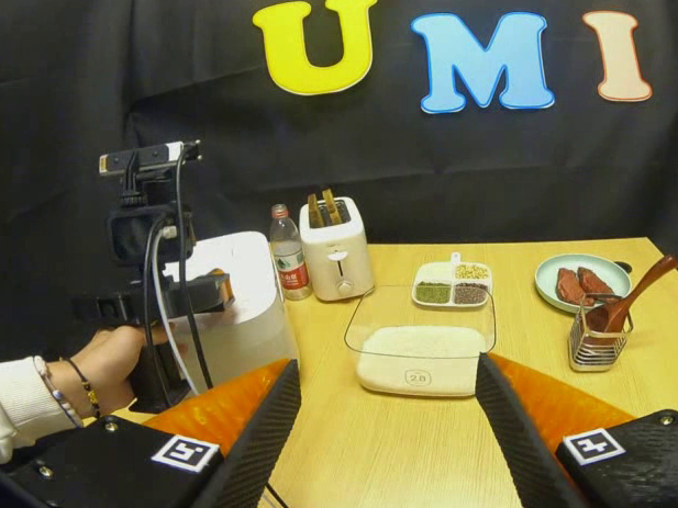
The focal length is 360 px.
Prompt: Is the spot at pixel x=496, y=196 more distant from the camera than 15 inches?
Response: Yes

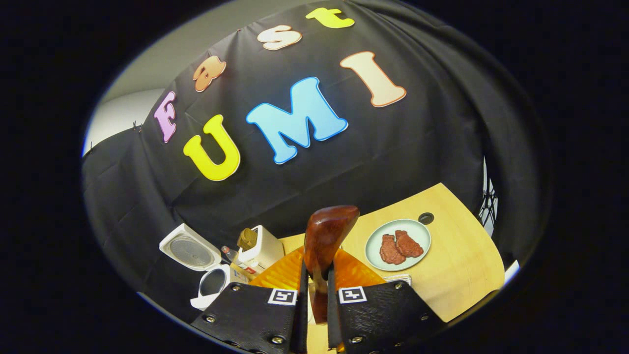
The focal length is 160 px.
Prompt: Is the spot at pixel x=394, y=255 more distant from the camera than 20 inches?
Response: No

